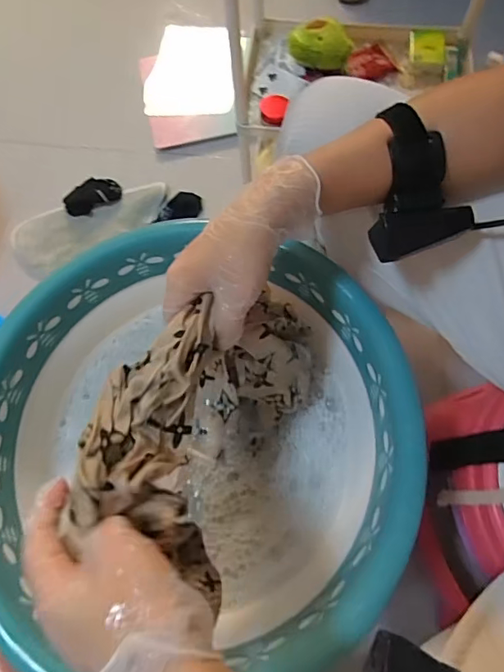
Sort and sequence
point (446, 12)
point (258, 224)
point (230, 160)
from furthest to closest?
point (446, 12) → point (230, 160) → point (258, 224)

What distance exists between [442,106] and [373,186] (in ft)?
0.249

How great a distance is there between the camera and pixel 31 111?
126.7cm

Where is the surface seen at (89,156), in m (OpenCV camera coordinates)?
(-0.318, -0.352, 0.945)

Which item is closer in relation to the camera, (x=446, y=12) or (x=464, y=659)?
(x=464, y=659)

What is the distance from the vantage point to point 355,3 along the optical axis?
1085 mm

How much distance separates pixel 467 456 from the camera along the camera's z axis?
0.533 m

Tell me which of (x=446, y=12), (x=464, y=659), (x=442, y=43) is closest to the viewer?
(x=464, y=659)

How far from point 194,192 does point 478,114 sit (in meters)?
0.672

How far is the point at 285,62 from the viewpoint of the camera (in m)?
0.667

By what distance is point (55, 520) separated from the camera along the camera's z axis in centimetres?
31.8

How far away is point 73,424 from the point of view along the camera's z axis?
0.528m

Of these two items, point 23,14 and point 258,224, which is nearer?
point 258,224

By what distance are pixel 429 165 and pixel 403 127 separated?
31 millimetres

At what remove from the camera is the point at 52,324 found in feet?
1.586

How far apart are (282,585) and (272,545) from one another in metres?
0.031

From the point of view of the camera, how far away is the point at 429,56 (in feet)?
2.114

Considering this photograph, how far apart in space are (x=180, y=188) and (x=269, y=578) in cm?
69.0

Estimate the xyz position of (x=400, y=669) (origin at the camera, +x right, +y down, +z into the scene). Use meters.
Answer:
(0.069, 0.152, 0.259)

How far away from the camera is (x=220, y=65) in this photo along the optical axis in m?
1.057

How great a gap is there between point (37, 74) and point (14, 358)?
1048 millimetres

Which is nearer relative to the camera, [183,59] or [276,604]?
[276,604]

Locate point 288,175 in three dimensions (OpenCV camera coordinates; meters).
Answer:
(0.024, -0.107, 0.321)
